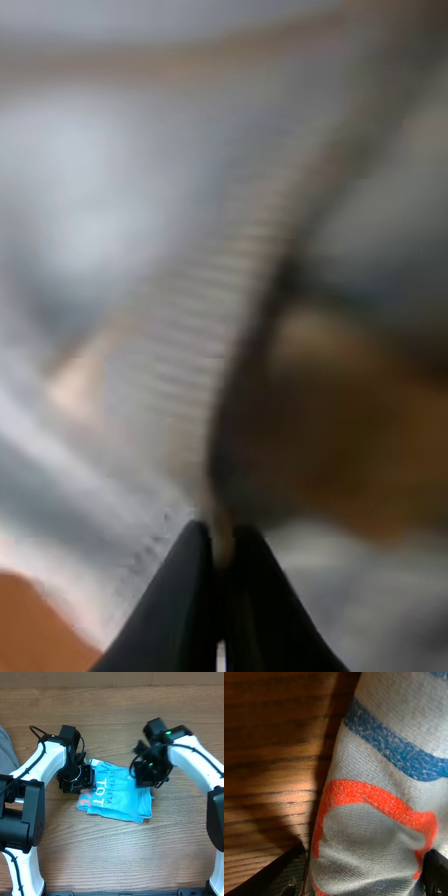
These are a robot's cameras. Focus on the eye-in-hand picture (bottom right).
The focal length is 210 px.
> Looking at this photo, what's the depth of the cloth @ [416, 762]?
0.063 m.
> Let me check the distance from the cloth @ [416, 762] to the point at [420, 697].
0.019 m.
> what depth is the point at [357, 732] at
0.065 m.
> The point at [314, 713] is how far from the camera?
0.067 m.
